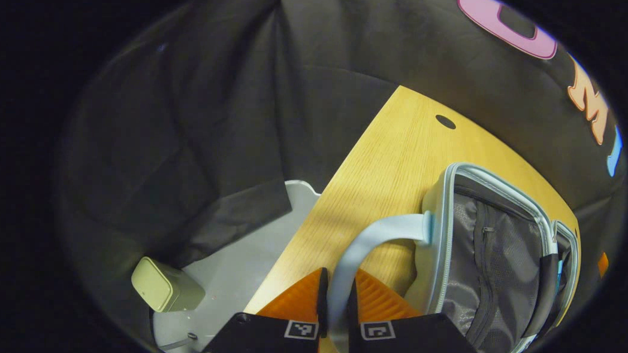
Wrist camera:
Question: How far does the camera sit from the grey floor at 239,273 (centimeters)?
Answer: 73.2 cm

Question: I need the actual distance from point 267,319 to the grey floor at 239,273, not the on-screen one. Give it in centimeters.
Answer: 86.2 cm

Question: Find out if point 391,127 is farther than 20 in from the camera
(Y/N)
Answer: N

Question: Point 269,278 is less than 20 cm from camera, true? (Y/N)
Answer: Y

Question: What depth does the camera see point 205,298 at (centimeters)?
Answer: 62.4 cm

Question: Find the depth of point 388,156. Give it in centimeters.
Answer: 24.8 cm

